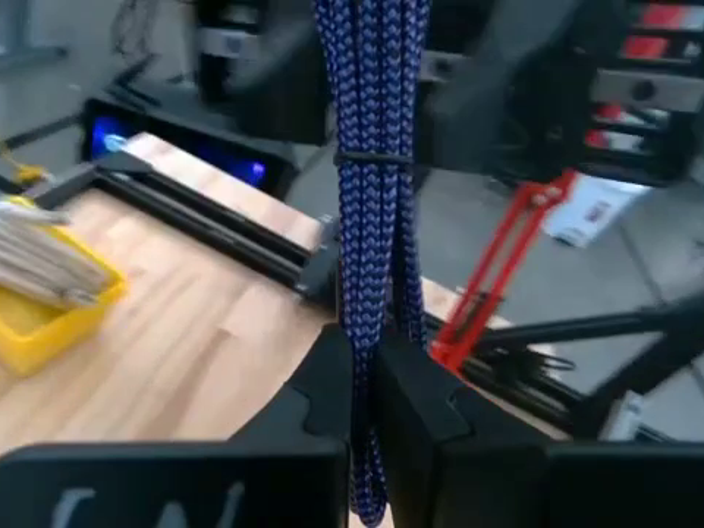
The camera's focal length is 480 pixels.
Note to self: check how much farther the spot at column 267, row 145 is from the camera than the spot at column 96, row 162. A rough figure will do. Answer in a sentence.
Along the optical axis, the spot at column 267, row 145 lies beyond the spot at column 96, row 162 by 0.69 meters.
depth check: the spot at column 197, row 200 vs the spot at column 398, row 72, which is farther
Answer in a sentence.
Depth comparison of the spot at column 197, row 200 and the spot at column 398, row 72: the farther is the spot at column 197, row 200.
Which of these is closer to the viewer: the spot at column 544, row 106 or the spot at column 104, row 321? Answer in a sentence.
Between the spot at column 544, row 106 and the spot at column 104, row 321, the one closer to the camera is the spot at column 544, row 106.
